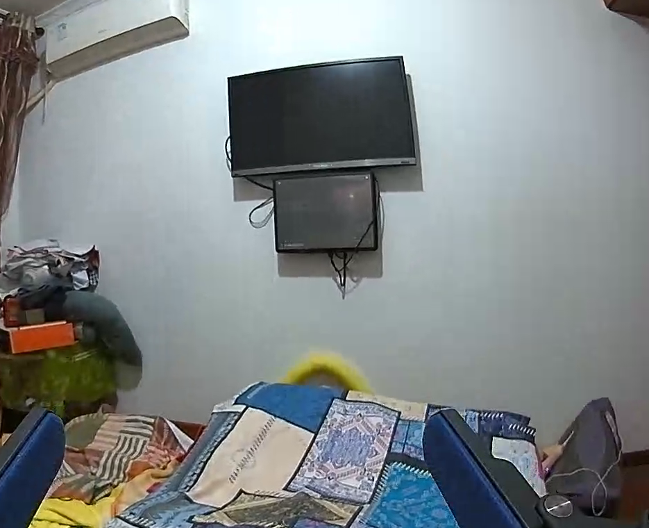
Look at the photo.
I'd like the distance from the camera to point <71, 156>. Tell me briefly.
Roughly 1.90 m from the viewpoint.
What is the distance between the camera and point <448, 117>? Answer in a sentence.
It's 1.58 m away.
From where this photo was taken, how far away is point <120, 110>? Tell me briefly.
About 1.84 m from the camera.
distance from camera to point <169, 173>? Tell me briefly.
Looks like 1.80 m.
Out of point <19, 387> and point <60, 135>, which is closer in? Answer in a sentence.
That would be point <19, 387>.
